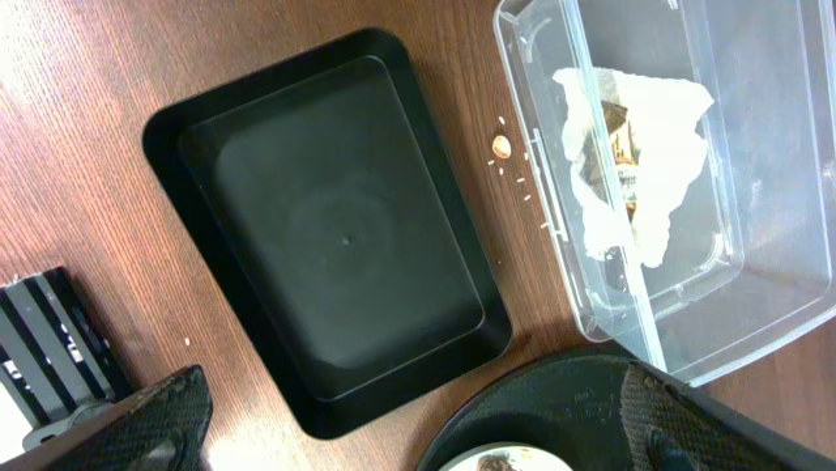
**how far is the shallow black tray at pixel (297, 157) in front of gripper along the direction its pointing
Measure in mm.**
251 millimetres.

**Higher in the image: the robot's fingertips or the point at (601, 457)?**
The robot's fingertips.

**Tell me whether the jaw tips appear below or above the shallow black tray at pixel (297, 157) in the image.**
Below.

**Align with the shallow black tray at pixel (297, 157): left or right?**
Left.

